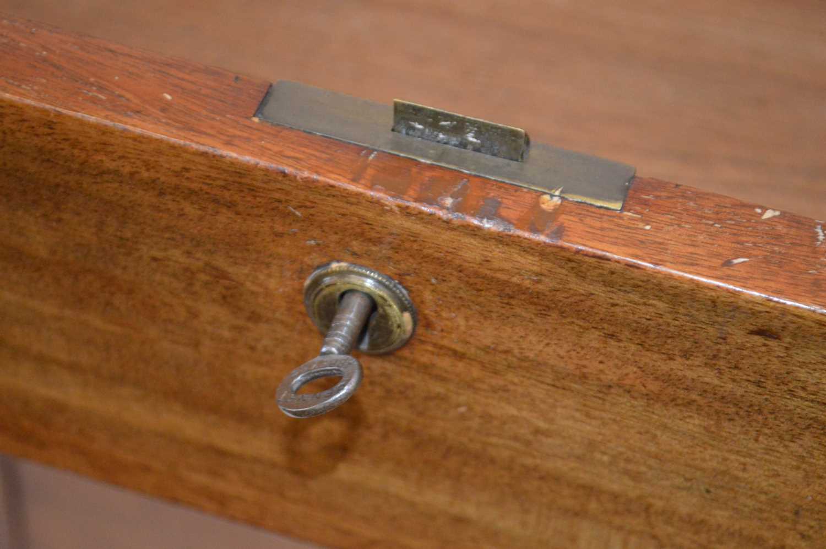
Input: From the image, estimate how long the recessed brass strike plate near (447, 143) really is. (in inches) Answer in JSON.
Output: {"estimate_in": 2.4}
